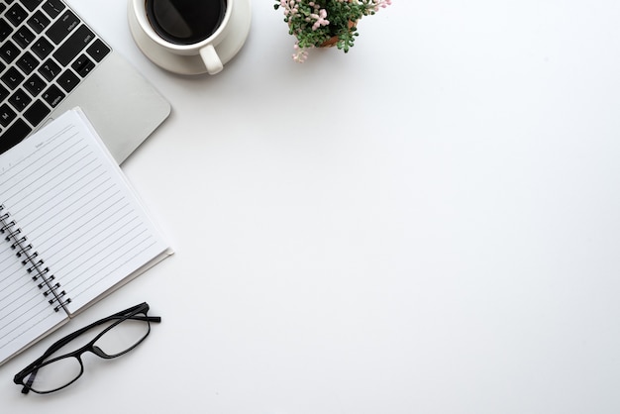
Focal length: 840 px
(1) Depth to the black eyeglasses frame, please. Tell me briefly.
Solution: Somewhere near 73.4 cm.
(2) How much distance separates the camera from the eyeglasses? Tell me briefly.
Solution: Looks like 75.2 cm.
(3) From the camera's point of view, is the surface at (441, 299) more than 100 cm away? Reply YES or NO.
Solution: NO
